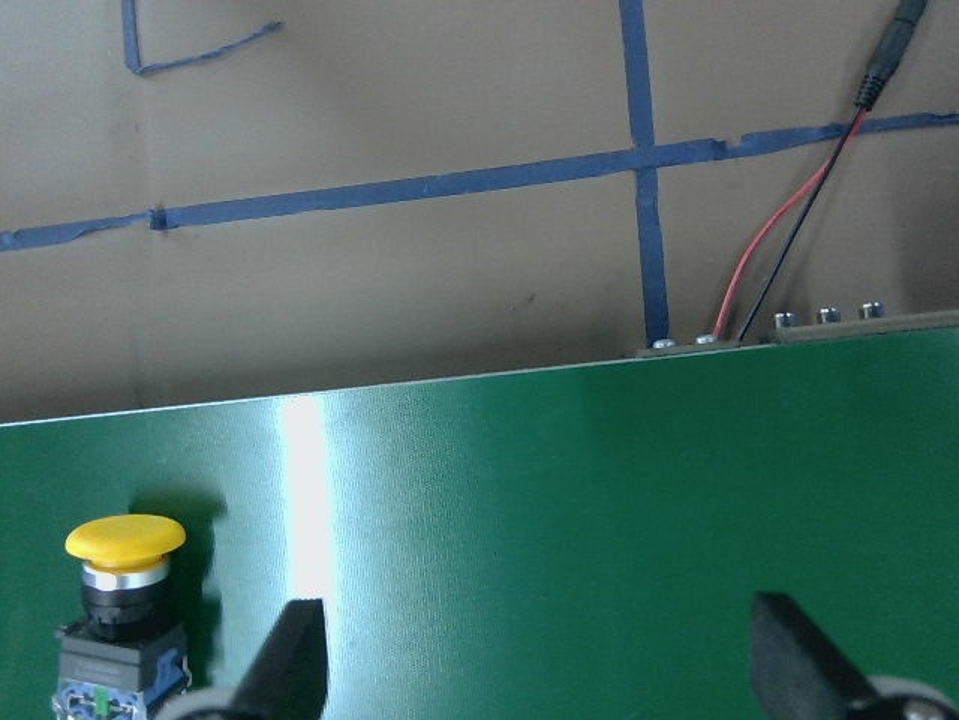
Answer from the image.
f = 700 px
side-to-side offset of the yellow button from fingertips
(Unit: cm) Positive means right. -14.4
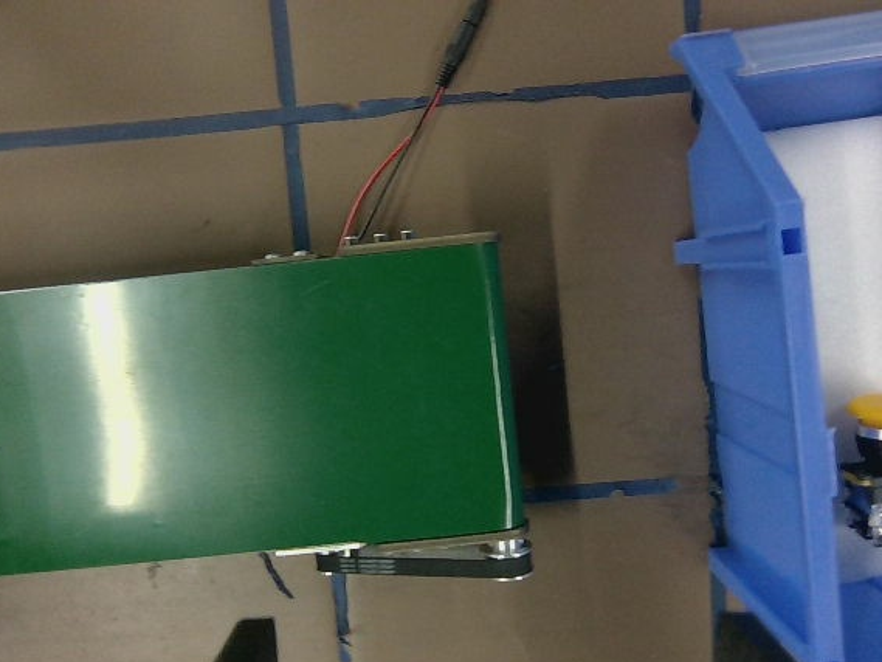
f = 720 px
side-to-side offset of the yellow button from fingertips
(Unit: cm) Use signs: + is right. 22.2
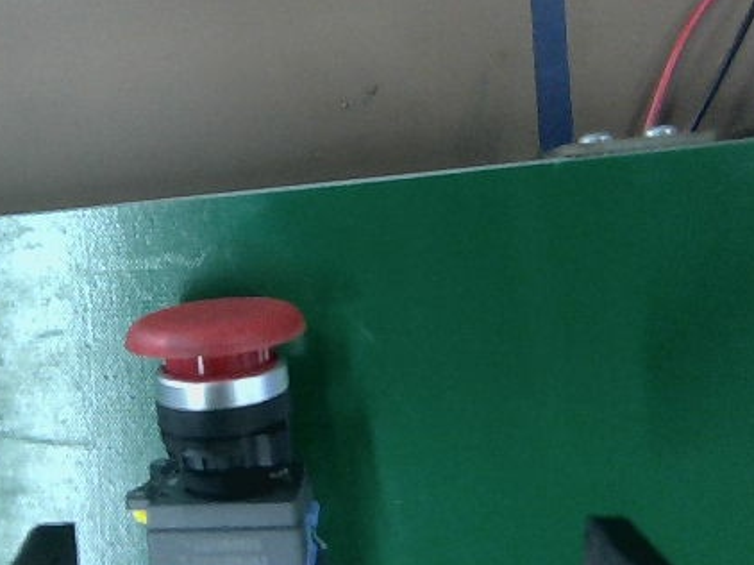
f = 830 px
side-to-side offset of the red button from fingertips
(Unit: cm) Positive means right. -2.4
